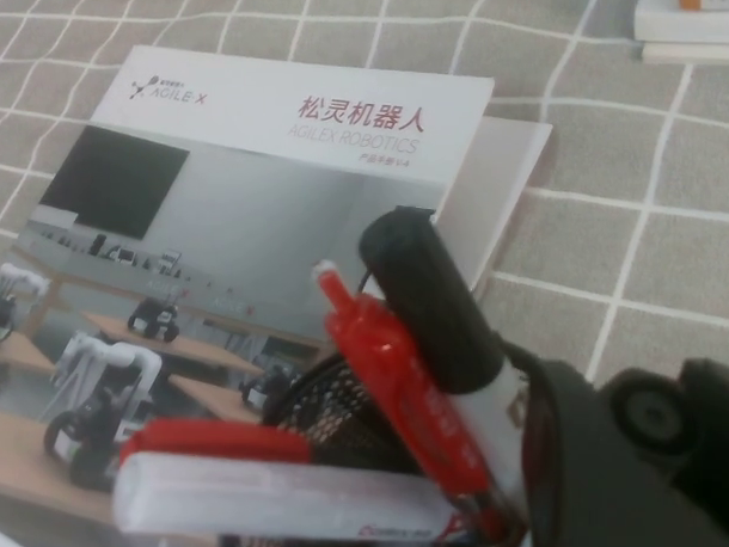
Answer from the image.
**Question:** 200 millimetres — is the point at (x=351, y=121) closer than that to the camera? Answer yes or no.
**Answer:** No.

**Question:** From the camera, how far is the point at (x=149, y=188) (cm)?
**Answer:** 35.0

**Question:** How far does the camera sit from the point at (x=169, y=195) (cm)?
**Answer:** 34.4

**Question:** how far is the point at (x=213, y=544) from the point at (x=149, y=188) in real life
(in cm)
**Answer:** 17.6

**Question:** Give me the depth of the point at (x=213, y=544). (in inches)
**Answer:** 9.9

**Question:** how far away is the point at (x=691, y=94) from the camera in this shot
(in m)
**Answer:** 0.289

